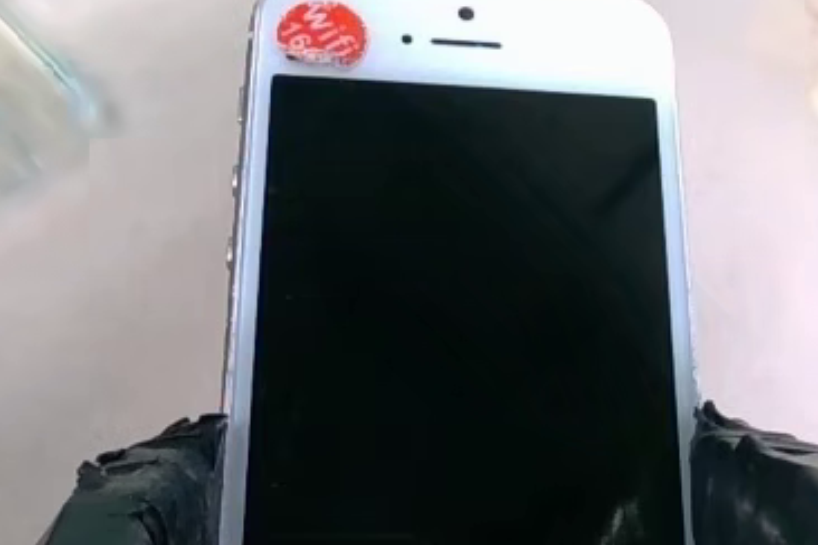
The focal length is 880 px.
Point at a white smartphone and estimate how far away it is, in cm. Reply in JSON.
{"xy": [463, 459], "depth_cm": 9.9}
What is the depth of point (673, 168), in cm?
11.5
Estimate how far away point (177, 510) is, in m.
0.077
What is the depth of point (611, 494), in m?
0.098
